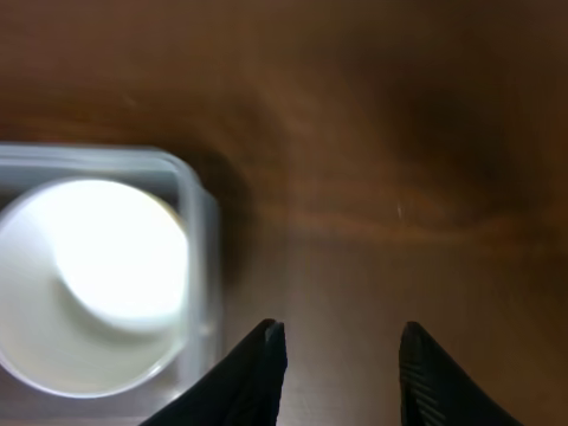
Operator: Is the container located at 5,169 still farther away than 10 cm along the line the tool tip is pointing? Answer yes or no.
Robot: yes
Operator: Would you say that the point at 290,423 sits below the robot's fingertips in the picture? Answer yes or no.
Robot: yes
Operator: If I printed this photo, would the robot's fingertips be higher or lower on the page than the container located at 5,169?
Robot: lower
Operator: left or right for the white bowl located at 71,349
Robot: left
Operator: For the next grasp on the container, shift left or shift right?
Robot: left
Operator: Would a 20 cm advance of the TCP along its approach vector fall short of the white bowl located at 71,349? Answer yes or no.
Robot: no
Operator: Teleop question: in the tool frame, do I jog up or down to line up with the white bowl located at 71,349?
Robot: down
